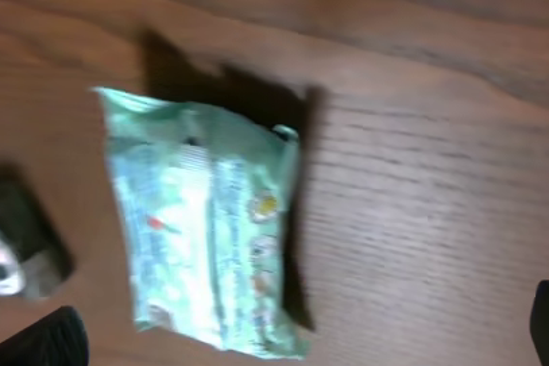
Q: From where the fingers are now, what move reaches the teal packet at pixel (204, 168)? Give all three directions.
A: Move the gripper 2.8 centimeters left, 1.5 centimeters up and 5.2 centimeters forward.
